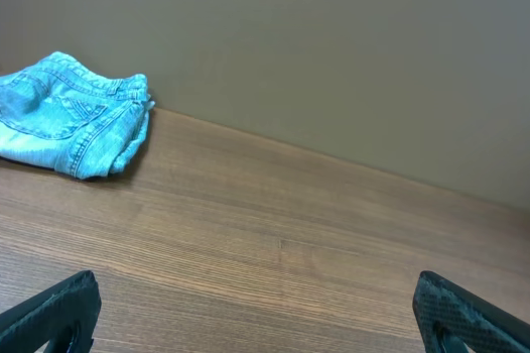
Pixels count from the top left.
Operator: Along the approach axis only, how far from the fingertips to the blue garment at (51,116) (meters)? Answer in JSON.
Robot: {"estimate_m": 0.342}
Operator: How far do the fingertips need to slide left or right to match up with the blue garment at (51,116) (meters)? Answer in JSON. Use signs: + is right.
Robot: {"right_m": -0.273}
